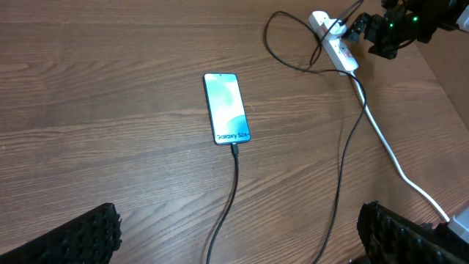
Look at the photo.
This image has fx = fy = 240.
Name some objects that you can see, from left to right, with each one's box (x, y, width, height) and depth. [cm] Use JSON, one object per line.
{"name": "smartphone", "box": [203, 73, 48, 71], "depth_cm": 49.0}
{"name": "black charging cable", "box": [206, 143, 33, 121], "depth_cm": 46.3}
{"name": "white power strip", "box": [309, 11, 49, 61], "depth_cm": 65.3}

